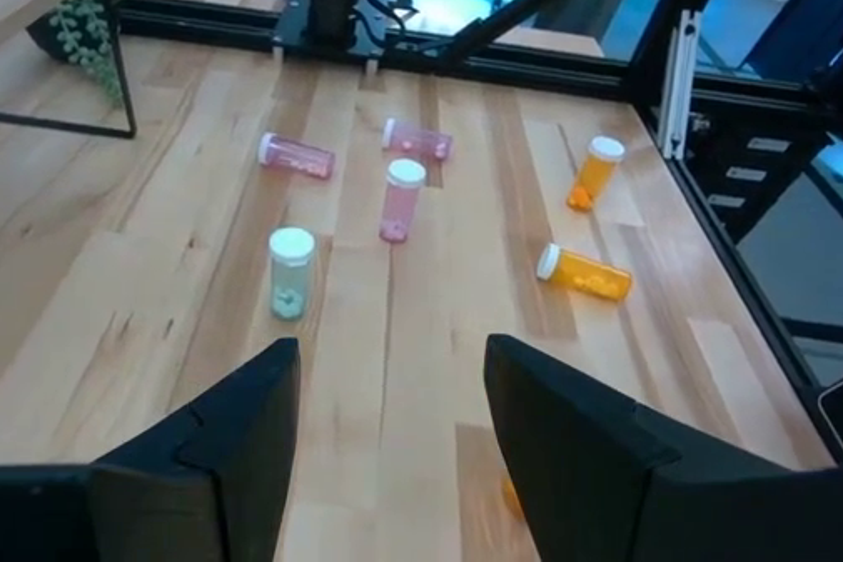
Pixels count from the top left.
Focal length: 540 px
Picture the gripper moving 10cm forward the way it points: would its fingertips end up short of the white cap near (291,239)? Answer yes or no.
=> Yes.
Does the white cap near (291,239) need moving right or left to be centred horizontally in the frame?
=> Right.
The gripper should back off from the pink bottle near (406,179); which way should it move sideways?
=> Left.
